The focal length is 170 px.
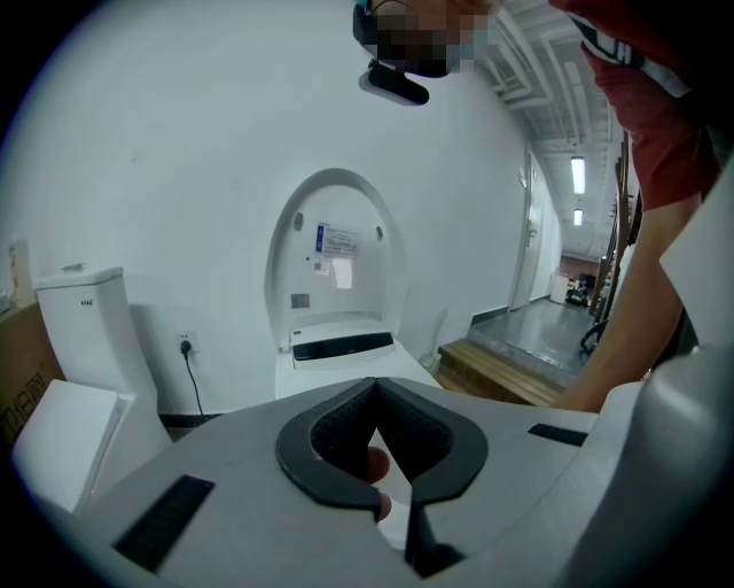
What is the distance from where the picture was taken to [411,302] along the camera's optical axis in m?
0.820

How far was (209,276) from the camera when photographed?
41.7 cm

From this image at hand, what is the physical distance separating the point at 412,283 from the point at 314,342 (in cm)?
52.7

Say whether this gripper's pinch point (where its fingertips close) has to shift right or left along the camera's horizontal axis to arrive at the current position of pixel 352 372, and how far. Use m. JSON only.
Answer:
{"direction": "left", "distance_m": 0.047}

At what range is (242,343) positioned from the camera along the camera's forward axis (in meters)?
0.511

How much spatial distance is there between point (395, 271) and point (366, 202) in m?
0.255

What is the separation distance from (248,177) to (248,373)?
670mm

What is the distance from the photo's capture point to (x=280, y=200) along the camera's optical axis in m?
0.457

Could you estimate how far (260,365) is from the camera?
1.841 feet

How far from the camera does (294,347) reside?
40.1 centimetres

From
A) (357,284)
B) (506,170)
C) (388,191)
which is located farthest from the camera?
(506,170)

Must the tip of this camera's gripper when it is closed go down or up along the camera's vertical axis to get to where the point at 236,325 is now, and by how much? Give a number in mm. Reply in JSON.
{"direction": "down", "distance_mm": 58}

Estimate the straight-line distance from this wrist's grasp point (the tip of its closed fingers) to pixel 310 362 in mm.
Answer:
340

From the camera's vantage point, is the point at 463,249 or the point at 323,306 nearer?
the point at 323,306

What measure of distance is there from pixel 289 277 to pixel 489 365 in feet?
4.171

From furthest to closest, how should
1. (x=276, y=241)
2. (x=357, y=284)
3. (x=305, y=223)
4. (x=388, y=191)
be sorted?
(x=388, y=191), (x=357, y=284), (x=305, y=223), (x=276, y=241)

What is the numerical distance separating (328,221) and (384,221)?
19.8cm

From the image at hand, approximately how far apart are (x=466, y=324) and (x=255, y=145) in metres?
1.503

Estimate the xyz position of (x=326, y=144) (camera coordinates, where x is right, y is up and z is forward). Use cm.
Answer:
(-14.0, 49.2, 46.6)

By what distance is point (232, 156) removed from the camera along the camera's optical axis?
35.4cm

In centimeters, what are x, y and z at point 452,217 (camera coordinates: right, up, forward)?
(44.1, 39.1, 82.0)

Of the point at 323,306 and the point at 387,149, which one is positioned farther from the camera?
the point at 387,149

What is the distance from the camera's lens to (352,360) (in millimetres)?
434

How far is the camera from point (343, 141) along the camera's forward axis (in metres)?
0.487

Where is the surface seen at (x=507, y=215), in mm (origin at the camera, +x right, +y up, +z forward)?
(1164, 643, 1156)

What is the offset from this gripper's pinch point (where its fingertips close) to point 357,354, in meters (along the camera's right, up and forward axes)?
(-0.038, -0.114, 0.340)

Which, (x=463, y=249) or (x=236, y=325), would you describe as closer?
(x=236, y=325)
